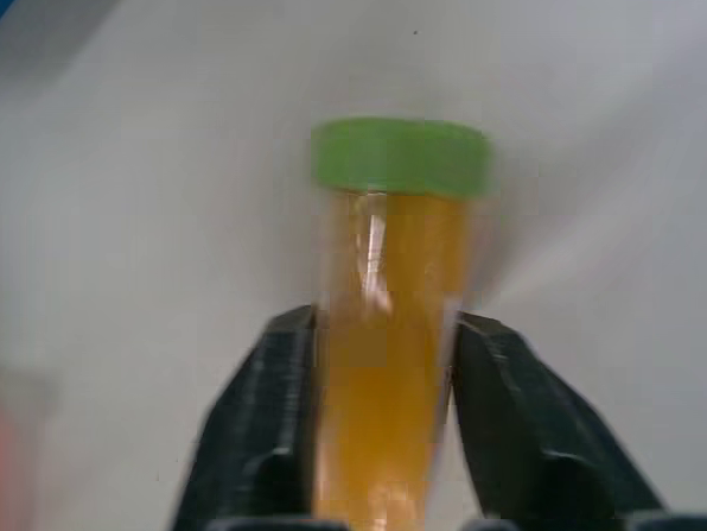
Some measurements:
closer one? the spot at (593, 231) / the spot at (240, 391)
The closer one is the spot at (240, 391).
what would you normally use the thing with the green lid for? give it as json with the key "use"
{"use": "holding and storing something inside it"}
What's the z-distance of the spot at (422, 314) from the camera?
3.4 inches, roughly.
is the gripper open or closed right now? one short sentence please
it's partly open, with its fingers on either side of the container.
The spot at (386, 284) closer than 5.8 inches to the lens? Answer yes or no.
Yes.
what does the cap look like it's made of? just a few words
plastic, by the look of it
